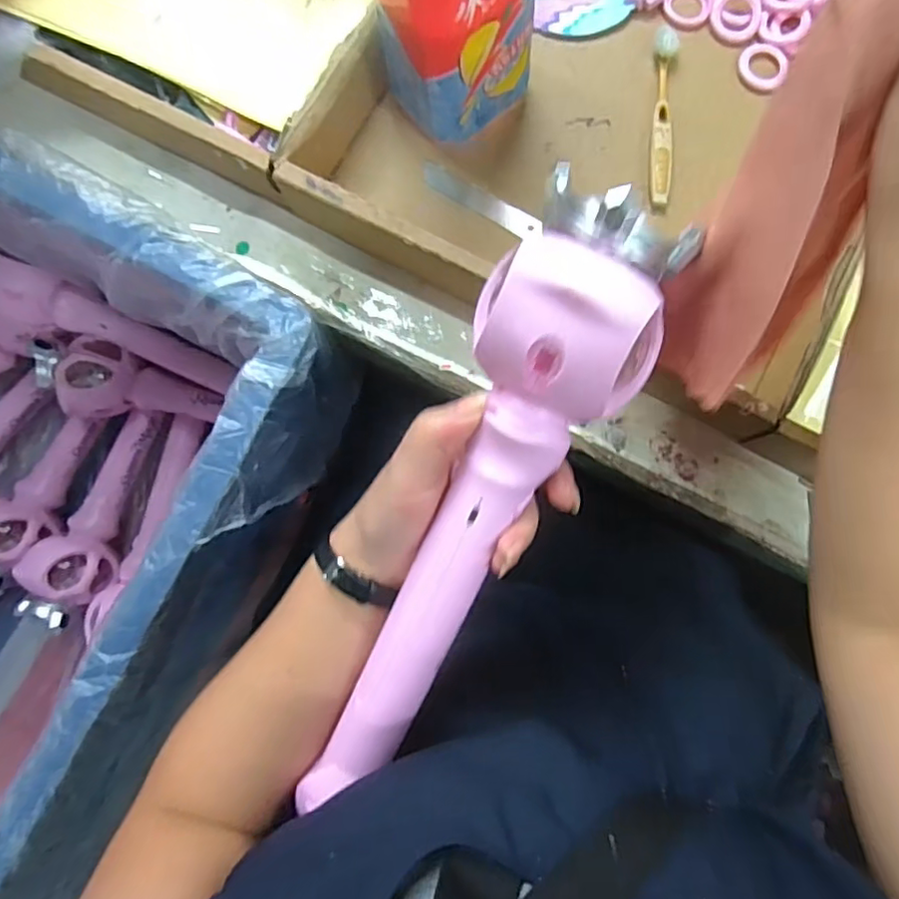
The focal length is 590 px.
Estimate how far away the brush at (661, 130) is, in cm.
42.7
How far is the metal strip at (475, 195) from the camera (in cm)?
41.3
